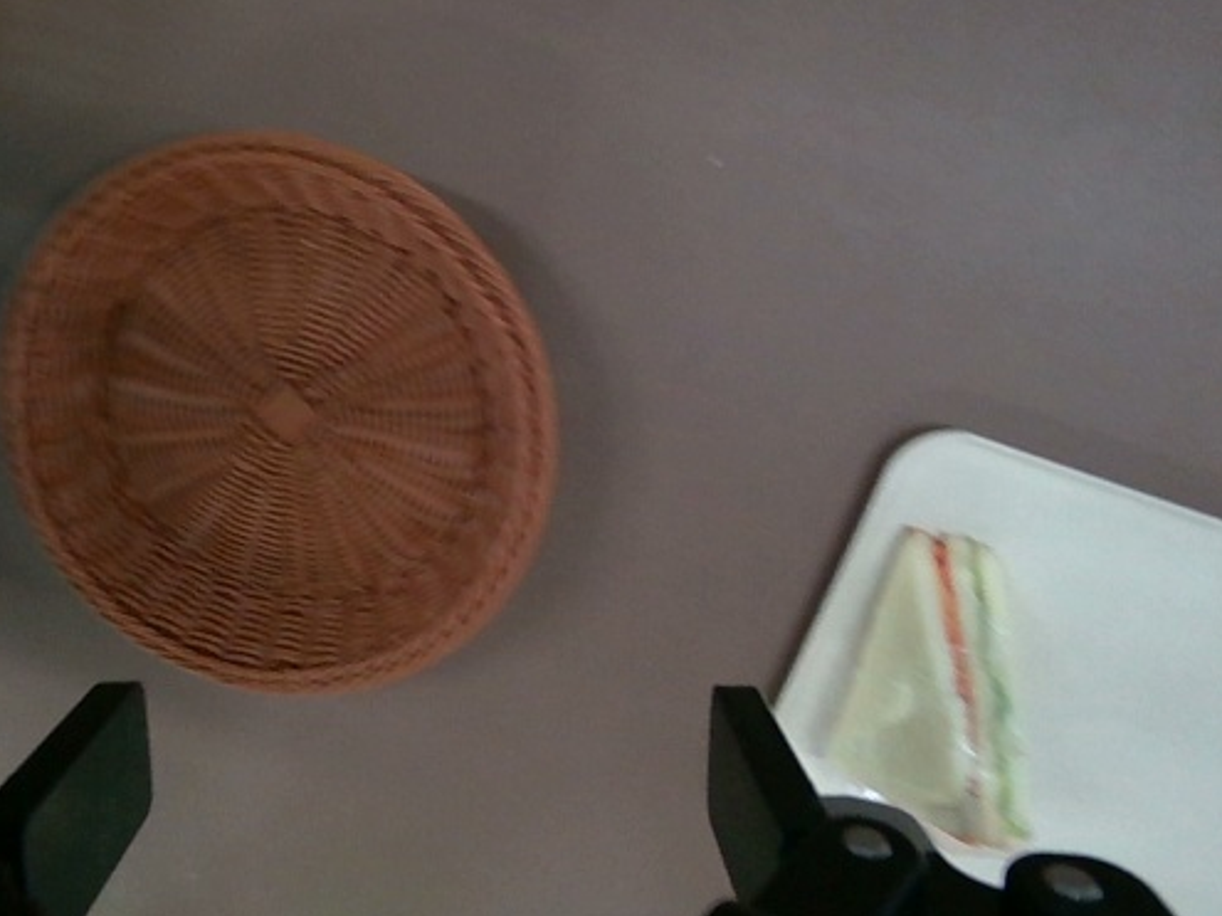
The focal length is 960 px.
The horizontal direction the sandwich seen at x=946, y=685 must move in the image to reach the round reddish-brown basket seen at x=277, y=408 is left.
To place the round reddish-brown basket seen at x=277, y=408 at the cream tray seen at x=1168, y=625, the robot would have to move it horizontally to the right in the image.
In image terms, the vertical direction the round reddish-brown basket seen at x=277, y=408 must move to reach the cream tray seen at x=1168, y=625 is down.
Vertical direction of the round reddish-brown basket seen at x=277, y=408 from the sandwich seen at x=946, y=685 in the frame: up
